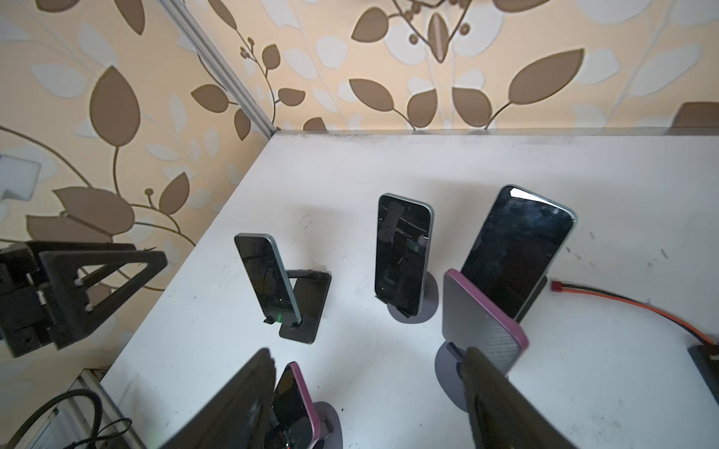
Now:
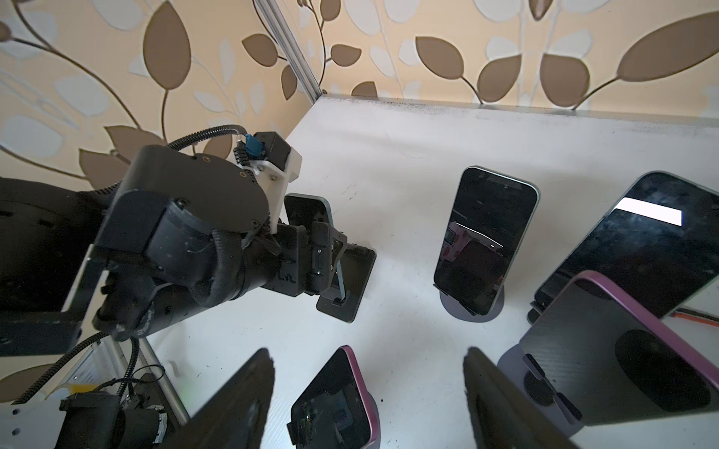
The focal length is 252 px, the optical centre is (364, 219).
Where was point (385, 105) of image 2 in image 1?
[333, 138]
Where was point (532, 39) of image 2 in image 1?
[440, 77]
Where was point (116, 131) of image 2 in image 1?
[65, 193]
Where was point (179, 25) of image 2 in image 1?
[126, 87]
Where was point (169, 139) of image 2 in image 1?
[122, 193]
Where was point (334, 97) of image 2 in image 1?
[287, 133]
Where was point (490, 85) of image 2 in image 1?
[417, 114]
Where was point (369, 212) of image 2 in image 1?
[323, 238]
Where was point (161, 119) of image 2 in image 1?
[113, 175]
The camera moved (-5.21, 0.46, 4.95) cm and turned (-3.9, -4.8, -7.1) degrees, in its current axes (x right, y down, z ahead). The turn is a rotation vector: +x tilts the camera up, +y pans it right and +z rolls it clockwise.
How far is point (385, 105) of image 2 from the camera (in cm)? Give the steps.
Same point in image 1: (333, 138)
Lens distortion: small, but non-square pixels can throw off triangulation
Depth ≈ 63.0 cm
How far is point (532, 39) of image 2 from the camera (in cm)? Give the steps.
Same point in image 1: (440, 77)
Lens distortion: small, but non-square pixels can throw off triangulation
Depth ≈ 41.4 cm
